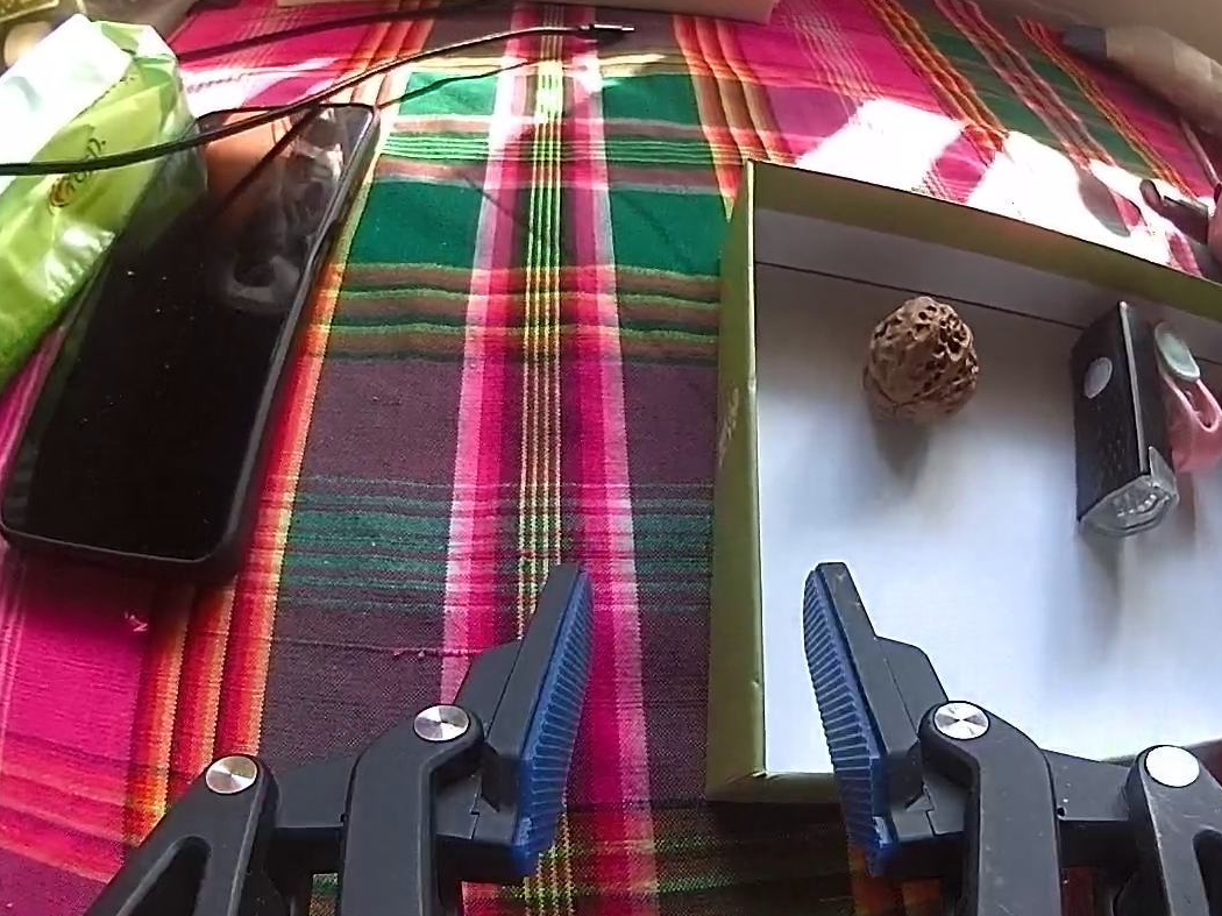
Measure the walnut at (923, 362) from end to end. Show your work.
Real size ~ 3.0 cm
Edges: (911, 419), (937, 301)
Size in pixels = sqrt((937 - 911)**2 + (419 - 301)**2) = 121 px
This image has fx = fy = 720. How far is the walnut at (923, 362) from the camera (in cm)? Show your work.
Distance = focal length * real size / size in pixels = 720 * 3.0 / 121 = 17.9 cm
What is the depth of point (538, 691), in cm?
8.5
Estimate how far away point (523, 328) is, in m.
0.177
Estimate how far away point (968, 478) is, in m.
0.173
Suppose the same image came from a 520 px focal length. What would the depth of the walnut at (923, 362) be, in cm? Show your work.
Distance = focal length * real size / size in pixels = 520 * 3.0 / 121 = 12.9 cm
